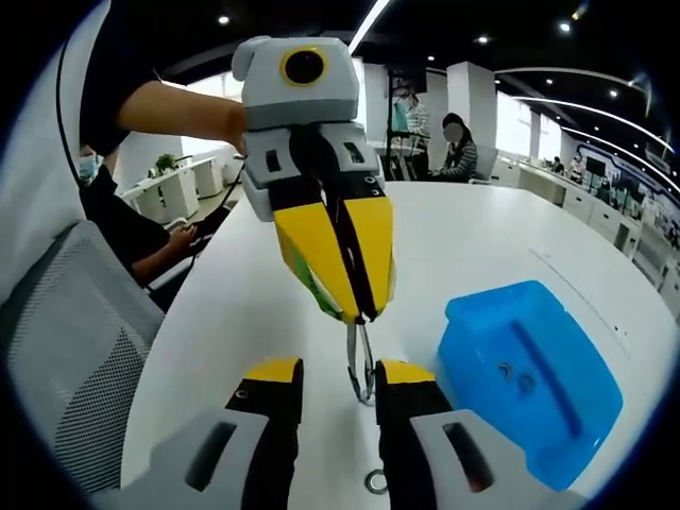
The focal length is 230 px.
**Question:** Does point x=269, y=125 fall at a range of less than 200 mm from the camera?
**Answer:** yes

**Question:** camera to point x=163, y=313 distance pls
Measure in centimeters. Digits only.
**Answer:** 20.5

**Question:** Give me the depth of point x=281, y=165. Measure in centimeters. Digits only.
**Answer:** 10.3

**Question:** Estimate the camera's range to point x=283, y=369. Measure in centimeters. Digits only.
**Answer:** 8.9

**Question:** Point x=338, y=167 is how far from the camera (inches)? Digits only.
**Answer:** 4.3

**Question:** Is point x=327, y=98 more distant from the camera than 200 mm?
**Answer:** no

